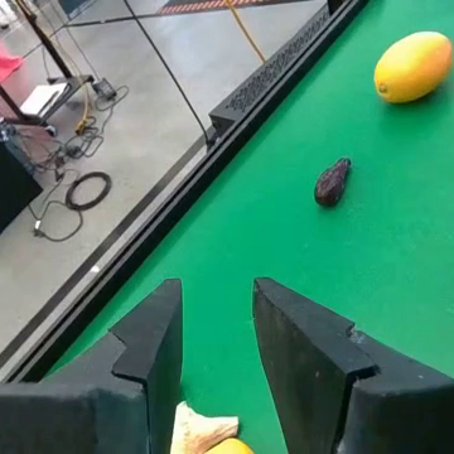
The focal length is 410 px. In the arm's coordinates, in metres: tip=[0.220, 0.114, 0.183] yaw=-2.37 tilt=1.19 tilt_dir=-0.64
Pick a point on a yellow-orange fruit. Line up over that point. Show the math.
Yellow-orange fruit: pixel (414, 64)
Spot straight below the gripper: below the image
Gap right in the image ≈ 0.171 m
Gap up in the image ≈ 0.315 m
Image right, in the arm's axes = (cos(yaw), sin(yaw)) = (cos(-2.37), sin(-2.37)) = (-0.717, -0.697)
Image up, in the arm's axes = (-sin(yaw), cos(yaw)) = (0.697, -0.717)
Move = gap right * image right + gap up * image up = 0.171 * (-0.717, -0.697) + 0.315 * (0.697, -0.717) = (0.097, -0.345) m
Goal = tip + move = (0.220, 0.114) + (0.097, -0.345) = (0.317, -0.231) m
Length of the move = sqrt(0.097^2 + (-0.345)^2) = 0.358 m
Already lined up (within 0.02 m)? 0.358 >= 0.02, so no
